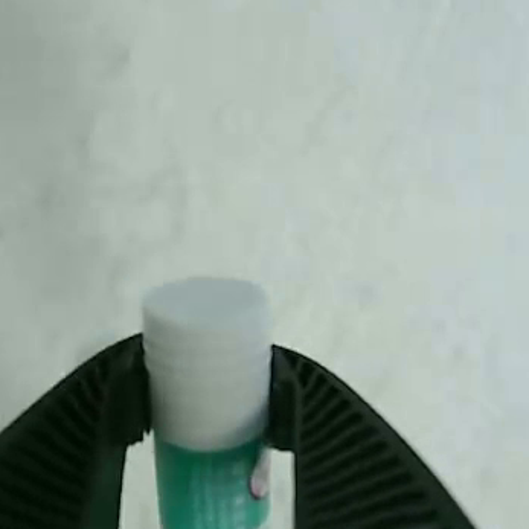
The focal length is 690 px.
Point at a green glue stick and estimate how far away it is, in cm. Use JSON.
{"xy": [206, 325], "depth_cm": 11.4}
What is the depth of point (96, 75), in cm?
21.2
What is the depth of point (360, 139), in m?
0.222
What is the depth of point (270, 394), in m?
0.126
